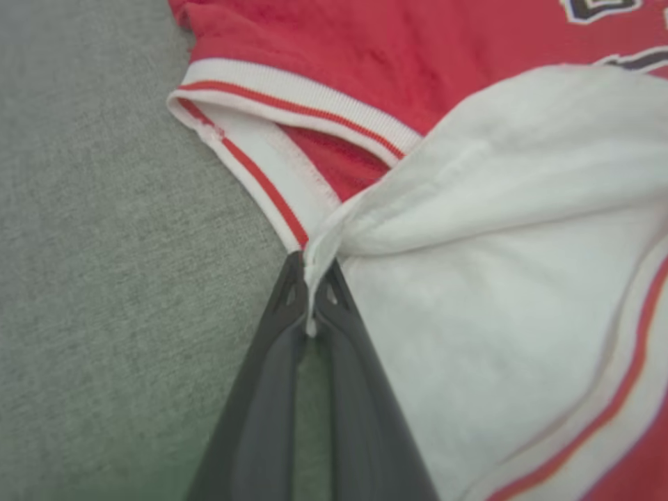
What depth would a depth sensor at the camera report for the point at x=606, y=330? (in cm) Reply in plain English.

The camera is separated from the point at x=606, y=330 by 10.0 cm.

What's the 3D distance the point at x=639, y=200 to the point at x=198, y=387? (in cm) Reply in plain English.

The distance of the point at x=639, y=200 from the point at x=198, y=387 is about 14.0 cm.

From the camera, how far is the point at x=543, y=294? (in cm) Reply in plain English.

Judging by eye, the point at x=543, y=294 is 10.1 cm from the camera.

